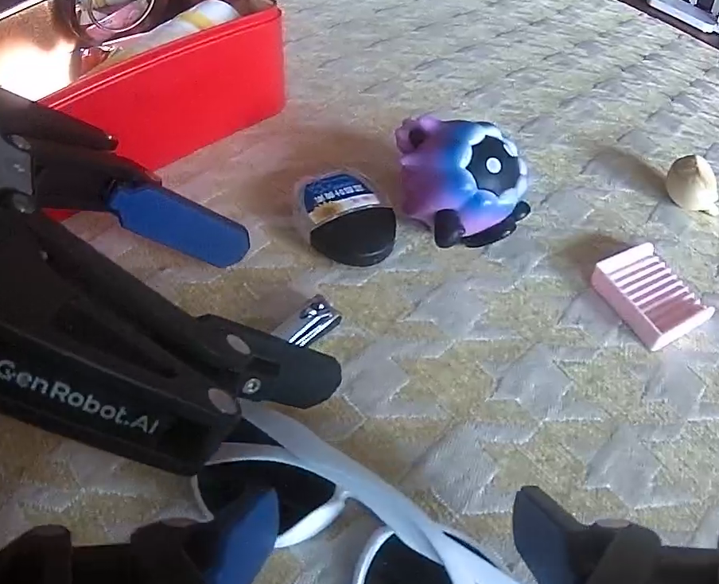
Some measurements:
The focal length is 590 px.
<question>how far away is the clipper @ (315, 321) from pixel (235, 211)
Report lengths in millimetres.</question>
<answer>That's roughly 81 mm.</answer>
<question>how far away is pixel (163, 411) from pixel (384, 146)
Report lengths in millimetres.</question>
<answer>That's roughly 218 mm.</answer>
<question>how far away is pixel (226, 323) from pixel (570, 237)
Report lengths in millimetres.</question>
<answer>That's roughly 170 mm.</answer>
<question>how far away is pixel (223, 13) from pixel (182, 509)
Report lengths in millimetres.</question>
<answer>That's roughly 265 mm.</answer>
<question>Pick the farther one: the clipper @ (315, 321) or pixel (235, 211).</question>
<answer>That's pixel (235, 211).</answer>
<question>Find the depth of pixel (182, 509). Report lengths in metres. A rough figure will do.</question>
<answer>I'd estimate 0.17 m.</answer>
